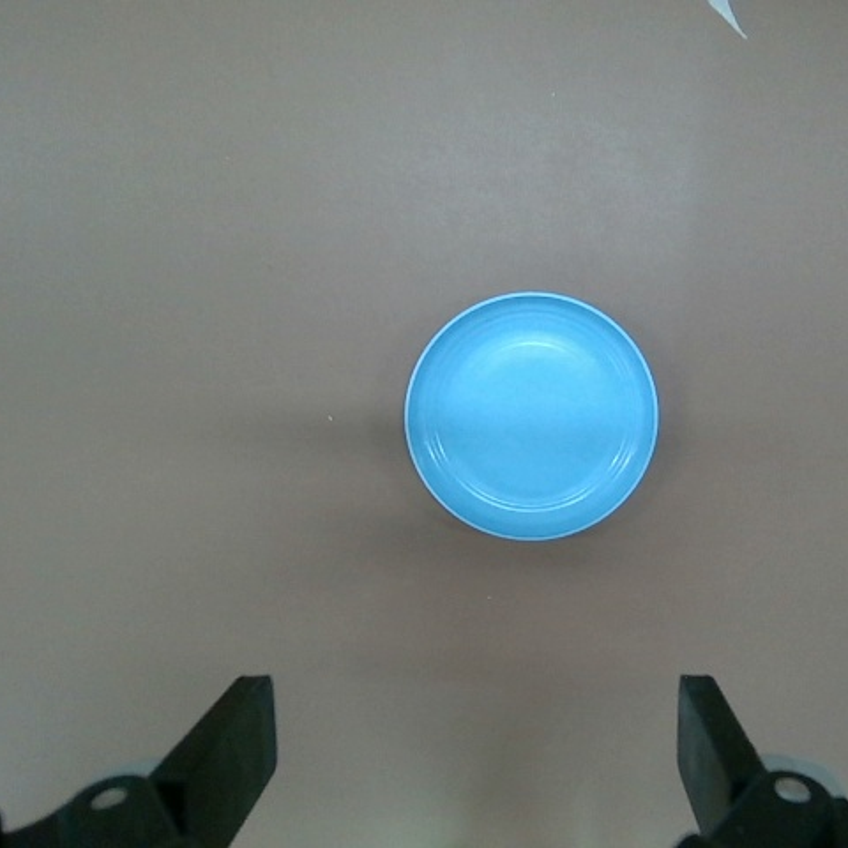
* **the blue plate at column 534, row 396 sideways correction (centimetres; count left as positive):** -2.0
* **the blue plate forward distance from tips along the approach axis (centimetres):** 39.3
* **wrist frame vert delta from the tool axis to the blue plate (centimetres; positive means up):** 5.6
